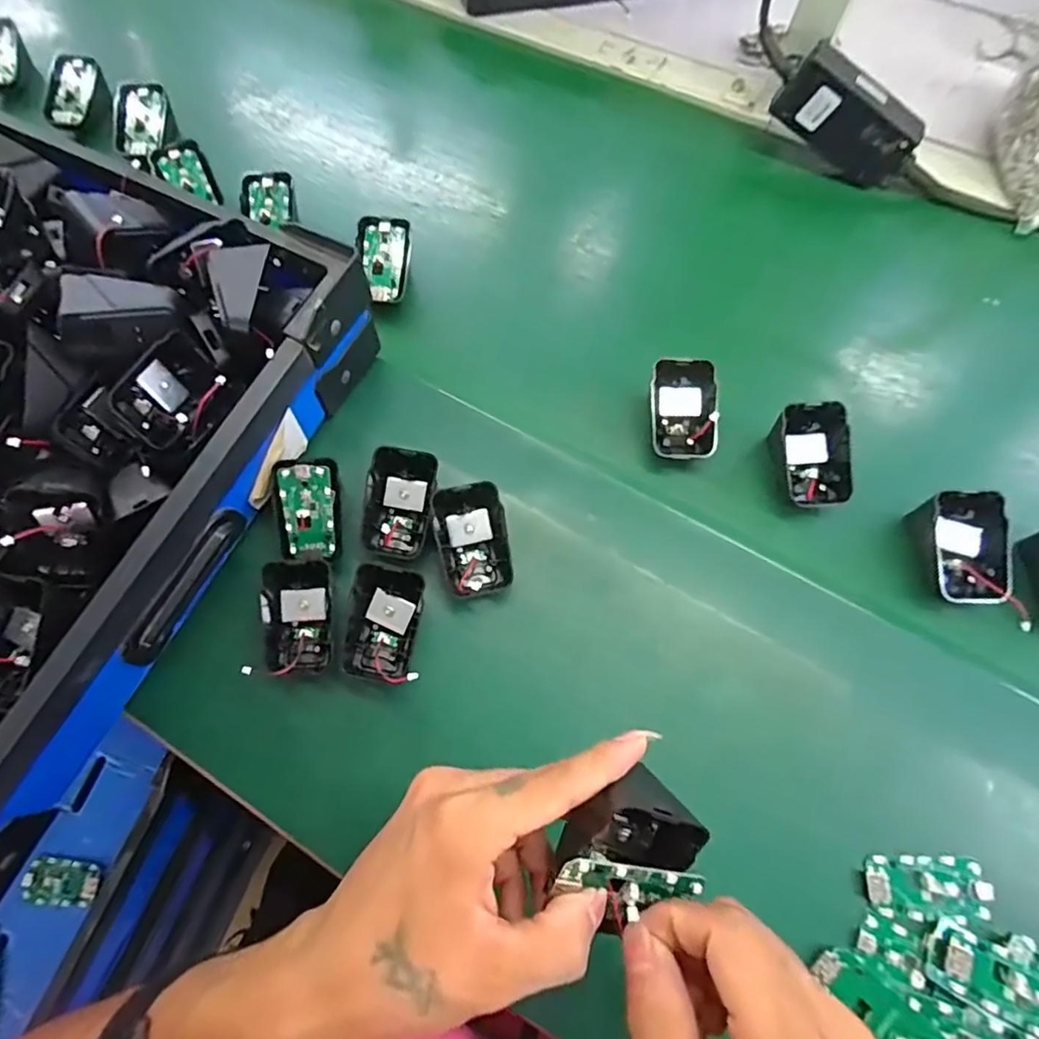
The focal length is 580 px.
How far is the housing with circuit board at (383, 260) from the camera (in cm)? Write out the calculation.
Edge pixels: (386, 217), (379, 304)
Actual size ≈ 6.8 cm
Size in the image = sqrt((386 - 379)^2 + (304 - 217)^2) = 87 px
Distance = focal length * actual size / size in the image = 580 * 6.8 / 87 = 45.3 cm
